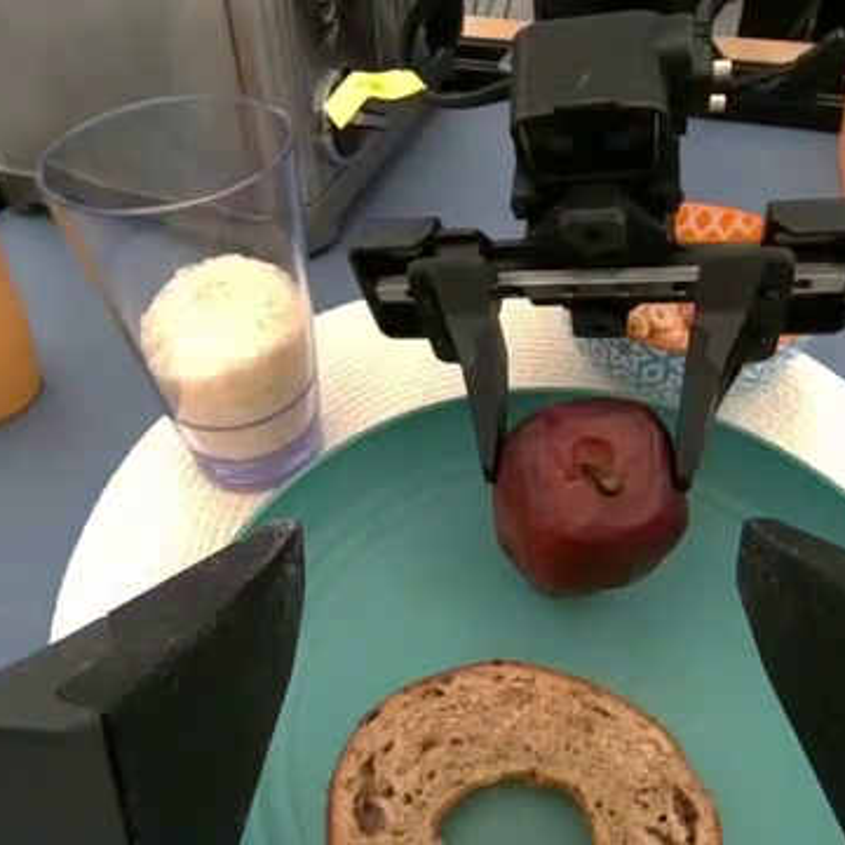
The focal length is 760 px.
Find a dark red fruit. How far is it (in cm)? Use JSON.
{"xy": [587, 496], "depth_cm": 23.7}
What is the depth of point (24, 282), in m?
0.475
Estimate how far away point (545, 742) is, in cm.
22.9
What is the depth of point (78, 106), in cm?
45.4
